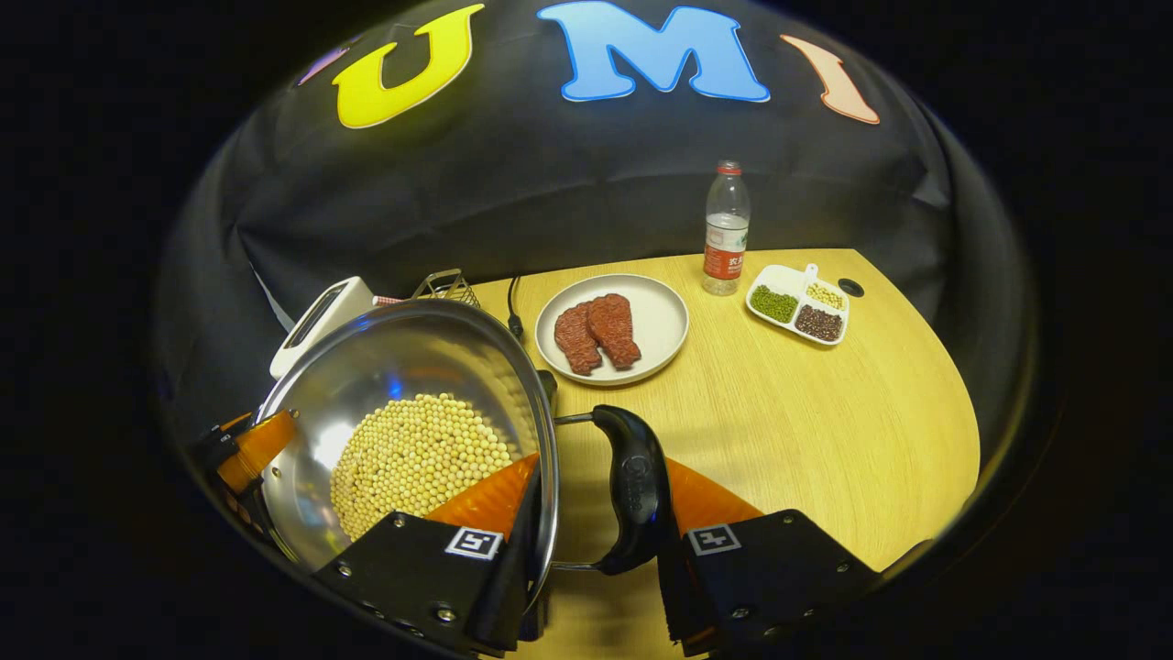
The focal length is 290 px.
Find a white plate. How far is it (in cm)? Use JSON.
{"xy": [657, 303], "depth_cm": 42.6}
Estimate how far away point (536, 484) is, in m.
0.097
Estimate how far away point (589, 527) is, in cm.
22.6
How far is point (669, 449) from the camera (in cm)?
27.6
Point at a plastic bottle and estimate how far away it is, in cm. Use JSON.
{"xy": [727, 207], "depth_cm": 32.3}
